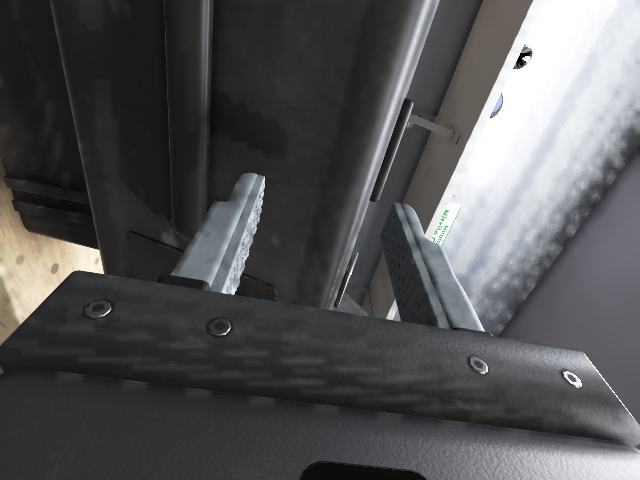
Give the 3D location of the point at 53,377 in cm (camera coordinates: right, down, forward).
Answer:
(-3.8, 2.0, 4.6)

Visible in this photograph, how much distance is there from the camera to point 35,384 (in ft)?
0.145

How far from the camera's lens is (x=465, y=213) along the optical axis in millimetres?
1051

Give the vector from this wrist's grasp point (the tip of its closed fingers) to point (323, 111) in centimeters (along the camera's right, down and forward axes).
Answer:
(-0.1, -5.0, 1.3)

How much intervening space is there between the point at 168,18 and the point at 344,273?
0.672ft

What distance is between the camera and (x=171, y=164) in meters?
0.185

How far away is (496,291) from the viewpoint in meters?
1.220

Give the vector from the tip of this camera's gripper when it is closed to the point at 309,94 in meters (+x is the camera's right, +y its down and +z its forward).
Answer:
(-0.008, -0.058, 0.011)

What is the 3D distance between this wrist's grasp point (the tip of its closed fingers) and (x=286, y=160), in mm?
49

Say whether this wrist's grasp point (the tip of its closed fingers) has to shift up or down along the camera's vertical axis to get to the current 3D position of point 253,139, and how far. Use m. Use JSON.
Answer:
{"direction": "up", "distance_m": 0.042}

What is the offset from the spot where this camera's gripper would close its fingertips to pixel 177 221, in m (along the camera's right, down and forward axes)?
(-0.092, 0.003, 0.053)

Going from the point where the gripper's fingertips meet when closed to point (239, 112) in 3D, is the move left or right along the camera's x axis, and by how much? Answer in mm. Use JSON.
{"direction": "left", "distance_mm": 47}

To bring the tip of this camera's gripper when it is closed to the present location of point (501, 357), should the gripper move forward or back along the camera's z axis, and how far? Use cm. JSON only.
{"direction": "back", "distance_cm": 8.5}

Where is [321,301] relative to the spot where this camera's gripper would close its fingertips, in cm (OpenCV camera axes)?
(-0.2, 5.9, 8.0)

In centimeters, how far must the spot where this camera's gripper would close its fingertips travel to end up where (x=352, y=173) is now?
3.6

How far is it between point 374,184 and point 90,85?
0.610ft

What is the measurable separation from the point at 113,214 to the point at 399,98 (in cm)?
21.9

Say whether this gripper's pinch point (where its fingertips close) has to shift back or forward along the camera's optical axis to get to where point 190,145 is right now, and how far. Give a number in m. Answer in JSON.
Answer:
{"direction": "forward", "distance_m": 0.023}

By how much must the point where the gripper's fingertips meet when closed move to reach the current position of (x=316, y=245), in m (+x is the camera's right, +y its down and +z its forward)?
(-0.005, 0.019, 0.055)

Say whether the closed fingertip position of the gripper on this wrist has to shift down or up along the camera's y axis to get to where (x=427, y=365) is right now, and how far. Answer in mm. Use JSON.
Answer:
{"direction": "down", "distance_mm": 39}
